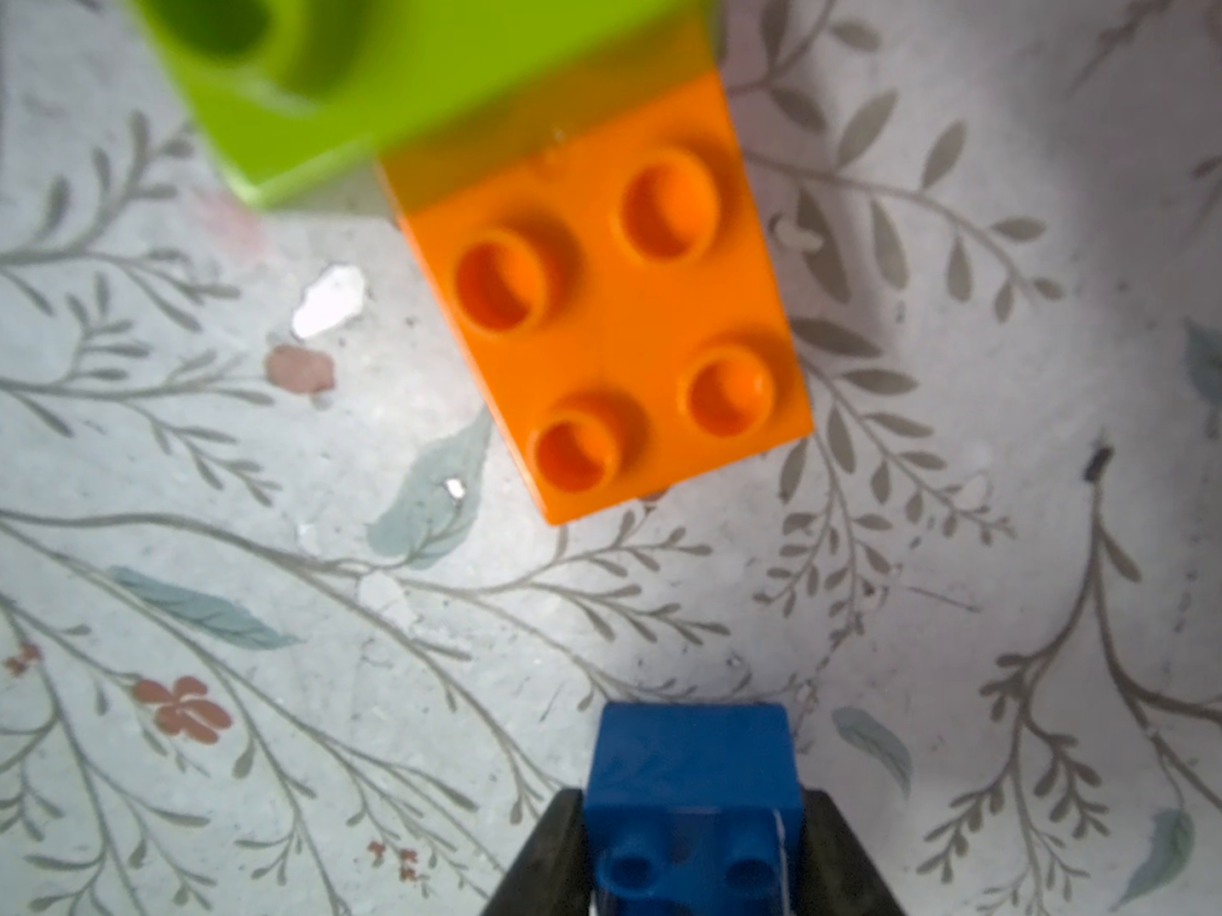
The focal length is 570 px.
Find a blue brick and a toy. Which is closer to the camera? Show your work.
Blue brick: at (695, 790), depth ~ 8.2 cm
Toy: at (599, 267), depth ~ 5.4 cm
Depths: 5.4 < 8.2
Closer: toy
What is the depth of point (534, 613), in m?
0.093
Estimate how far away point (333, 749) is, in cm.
10.5
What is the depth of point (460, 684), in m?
0.099
